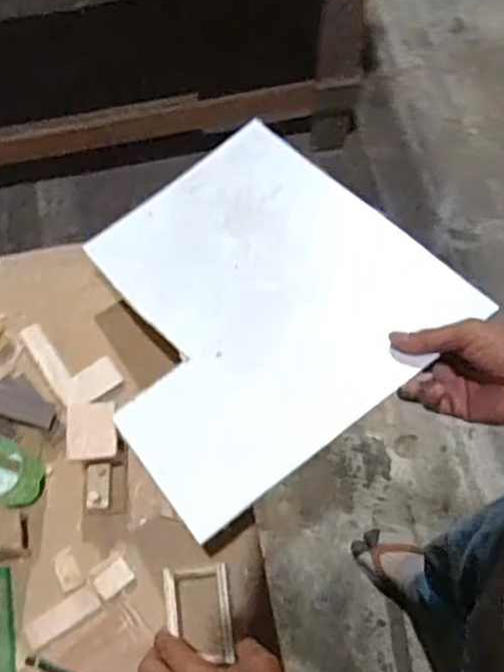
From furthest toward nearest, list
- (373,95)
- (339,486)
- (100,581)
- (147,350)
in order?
(373,95)
(339,486)
(147,350)
(100,581)

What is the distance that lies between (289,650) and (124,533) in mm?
797

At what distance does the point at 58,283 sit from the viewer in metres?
0.76

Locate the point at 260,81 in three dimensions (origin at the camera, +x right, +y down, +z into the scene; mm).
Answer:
(15, -636, 1659)

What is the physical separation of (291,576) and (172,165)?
3.913 ft

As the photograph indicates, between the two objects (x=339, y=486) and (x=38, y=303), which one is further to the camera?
(x=339, y=486)

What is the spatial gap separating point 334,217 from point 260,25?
101.2cm

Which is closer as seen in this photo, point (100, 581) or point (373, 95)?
point (100, 581)

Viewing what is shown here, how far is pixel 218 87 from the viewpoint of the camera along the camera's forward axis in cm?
165.8

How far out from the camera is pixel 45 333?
74.5 cm

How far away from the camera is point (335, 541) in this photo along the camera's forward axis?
1.38 metres

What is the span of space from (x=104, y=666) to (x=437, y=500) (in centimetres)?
101.0

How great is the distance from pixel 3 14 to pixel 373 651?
147.8 centimetres

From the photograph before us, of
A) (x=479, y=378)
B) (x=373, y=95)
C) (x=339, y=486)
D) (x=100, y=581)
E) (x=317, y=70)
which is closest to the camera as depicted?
(x=479, y=378)

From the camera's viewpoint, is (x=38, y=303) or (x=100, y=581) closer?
(x=100, y=581)

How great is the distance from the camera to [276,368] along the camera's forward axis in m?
0.59

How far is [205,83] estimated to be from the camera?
1632 millimetres

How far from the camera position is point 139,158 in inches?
72.73

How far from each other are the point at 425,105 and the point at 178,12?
2.774 ft

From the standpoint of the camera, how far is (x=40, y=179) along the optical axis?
71.38 inches

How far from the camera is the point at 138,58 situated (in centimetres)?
151.3

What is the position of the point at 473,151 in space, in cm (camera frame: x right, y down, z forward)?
(59.5, -50.1, 185.6)

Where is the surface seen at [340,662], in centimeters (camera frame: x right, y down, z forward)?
(16.9, 63.7, 126.1)
